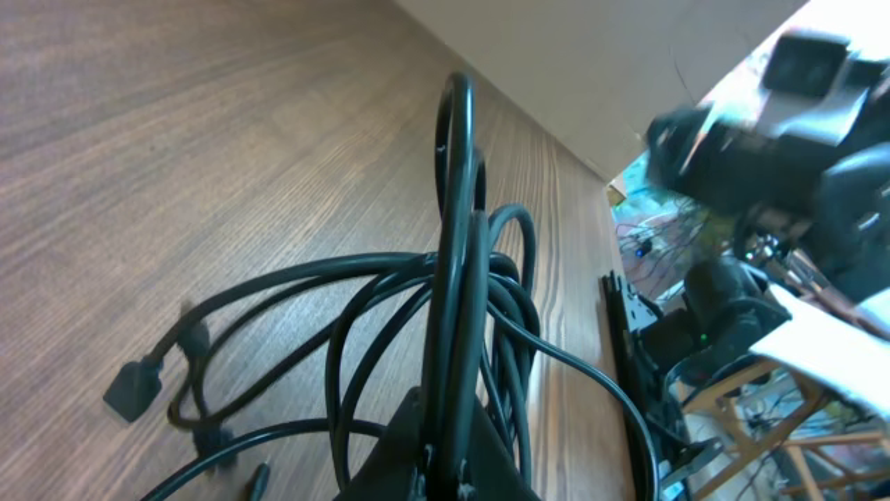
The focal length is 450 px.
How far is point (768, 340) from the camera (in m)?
0.42
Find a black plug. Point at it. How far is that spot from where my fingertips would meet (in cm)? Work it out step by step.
Where the fingertips would meet: at (441, 411), depth ≈ 9.5 cm
Black plug: at (134, 388), depth ≈ 21.2 cm
Ahead = object depth - fingertip depth = 21.2 - 9.5 = 11.7 cm
Right of the fingertips ≈ -14.7 cm
Down from the fingertips ≈ 3.1 cm
Distance = sqrt(ahead^2 + right^2 + down^2) = sqrt(11.7^2 + (-14.7)^2 + 3.1^2) = 19.0 cm
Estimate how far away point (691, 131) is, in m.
0.33
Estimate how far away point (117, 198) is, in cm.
26.6
